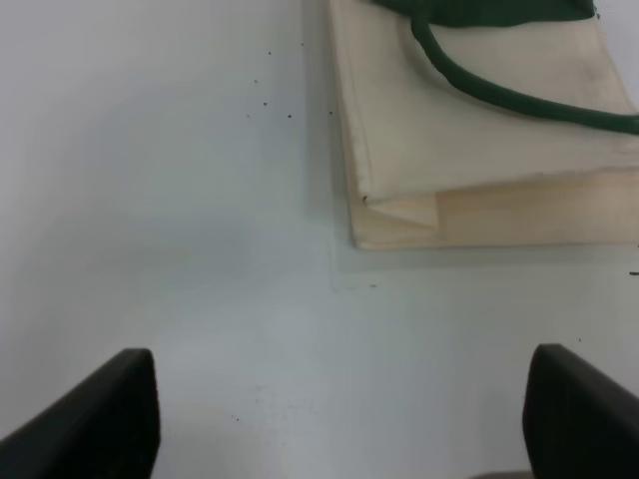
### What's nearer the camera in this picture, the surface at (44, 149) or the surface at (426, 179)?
The surface at (426, 179)

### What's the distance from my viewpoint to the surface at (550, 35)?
514 millimeters

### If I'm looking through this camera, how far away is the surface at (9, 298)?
391 millimeters

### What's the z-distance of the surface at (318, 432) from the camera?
352 millimeters

